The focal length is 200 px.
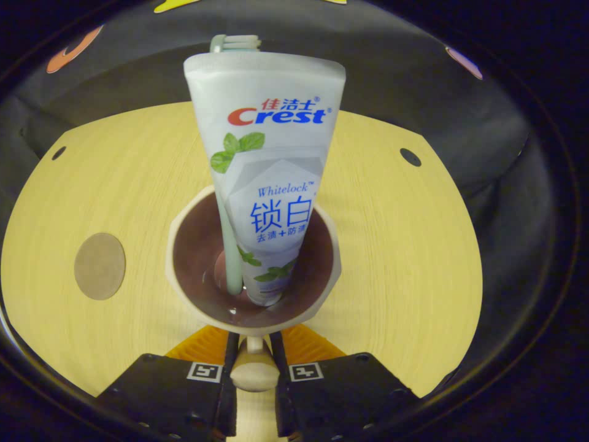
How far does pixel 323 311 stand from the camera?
17.3cm

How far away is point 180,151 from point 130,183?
0.09 metres

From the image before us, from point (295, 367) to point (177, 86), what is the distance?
49.6cm

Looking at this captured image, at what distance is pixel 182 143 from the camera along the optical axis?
0.783 feet

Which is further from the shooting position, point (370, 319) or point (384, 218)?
point (384, 218)

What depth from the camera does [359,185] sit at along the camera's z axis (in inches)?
10.09

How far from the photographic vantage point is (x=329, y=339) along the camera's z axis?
160mm

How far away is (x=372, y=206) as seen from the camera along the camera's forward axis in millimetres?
244

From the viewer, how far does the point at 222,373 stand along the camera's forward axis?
54mm

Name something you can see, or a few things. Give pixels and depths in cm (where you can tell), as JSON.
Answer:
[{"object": "beige cup", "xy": [183, 288]}, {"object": "white toothpaste tube", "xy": [265, 153]}, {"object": "round brown coaster", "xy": [99, 266], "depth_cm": 13.4}, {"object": "pale green toothbrush", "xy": [230, 245]}, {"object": "light wooden desk", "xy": [391, 257], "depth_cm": 21.5}]

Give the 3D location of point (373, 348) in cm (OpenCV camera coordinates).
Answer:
(9.8, 15.7, 16.0)

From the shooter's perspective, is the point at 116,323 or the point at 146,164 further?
the point at 146,164

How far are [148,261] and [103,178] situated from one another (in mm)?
188

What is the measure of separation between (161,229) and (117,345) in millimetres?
170

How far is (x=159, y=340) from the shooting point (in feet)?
0.40

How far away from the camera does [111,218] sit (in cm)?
16.3

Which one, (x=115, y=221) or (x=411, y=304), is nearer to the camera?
(x=115, y=221)

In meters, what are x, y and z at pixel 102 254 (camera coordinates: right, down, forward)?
(-0.219, 0.044, 0.141)
